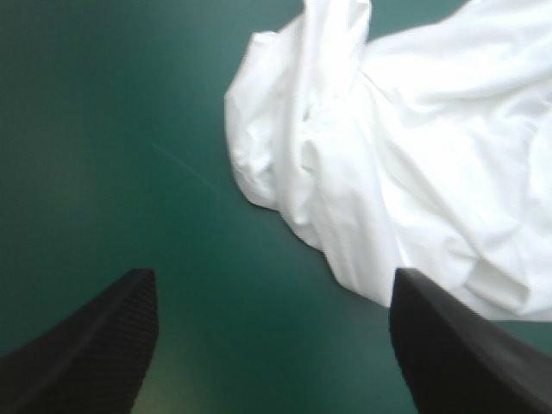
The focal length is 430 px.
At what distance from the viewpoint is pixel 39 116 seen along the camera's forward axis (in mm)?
419

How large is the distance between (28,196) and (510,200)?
424mm

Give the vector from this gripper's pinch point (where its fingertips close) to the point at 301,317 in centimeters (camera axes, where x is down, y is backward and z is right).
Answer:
(7.7, -23.2, 2.2)

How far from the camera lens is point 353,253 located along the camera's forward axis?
0.35m

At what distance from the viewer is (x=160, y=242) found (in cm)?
37.7

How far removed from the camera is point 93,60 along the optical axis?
424 mm

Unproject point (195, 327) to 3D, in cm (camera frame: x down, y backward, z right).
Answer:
(11.9, -35.9, -6.5)

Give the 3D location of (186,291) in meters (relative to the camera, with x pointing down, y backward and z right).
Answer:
(0.090, -0.365, -0.073)

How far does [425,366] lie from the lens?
9.7 centimetres

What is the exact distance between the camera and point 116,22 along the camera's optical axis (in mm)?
431

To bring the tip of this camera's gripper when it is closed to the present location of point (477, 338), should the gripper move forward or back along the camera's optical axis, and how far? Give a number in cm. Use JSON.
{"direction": "back", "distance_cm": 3.9}

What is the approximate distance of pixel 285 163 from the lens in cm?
36.0

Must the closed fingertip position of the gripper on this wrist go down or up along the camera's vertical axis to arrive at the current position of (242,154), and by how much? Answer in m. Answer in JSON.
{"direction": "up", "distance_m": 0.058}

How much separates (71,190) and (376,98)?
28.7cm

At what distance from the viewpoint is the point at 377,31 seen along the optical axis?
398 millimetres

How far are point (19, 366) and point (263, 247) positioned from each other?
0.978 feet

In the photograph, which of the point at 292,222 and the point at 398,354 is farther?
the point at 292,222

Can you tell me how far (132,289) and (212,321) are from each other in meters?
0.27

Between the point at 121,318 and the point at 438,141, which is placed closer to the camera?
the point at 121,318

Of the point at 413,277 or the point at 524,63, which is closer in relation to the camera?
the point at 413,277

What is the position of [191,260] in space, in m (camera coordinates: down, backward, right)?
(0.065, -0.370, -0.071)

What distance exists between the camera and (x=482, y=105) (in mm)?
366

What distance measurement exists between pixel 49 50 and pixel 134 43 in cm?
9.0

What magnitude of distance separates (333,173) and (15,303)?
0.987ft

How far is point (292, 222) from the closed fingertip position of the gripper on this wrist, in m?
0.25
